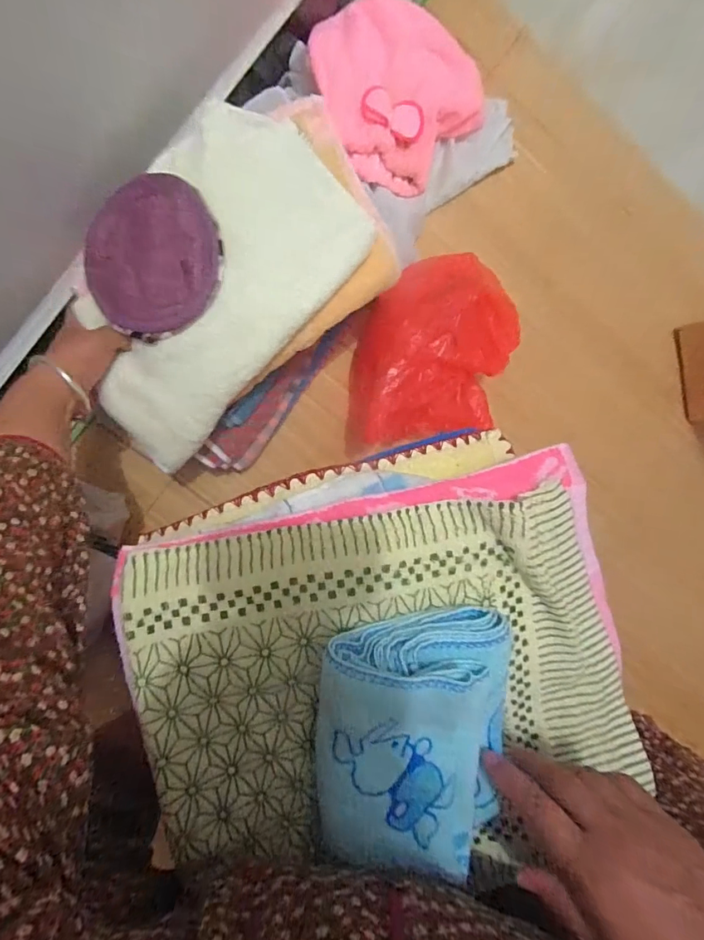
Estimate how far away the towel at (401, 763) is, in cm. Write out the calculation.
Edges: (460, 607), (460, 884)
Physical span ≈ 18.4 cm
Span in pixels = 884 − 607 = 277 px
Focal length ≈ 430 px
Distance from the camera = focal length × physical span / span in pixels = 430 × 18.4 / 277 = 28.6 cm
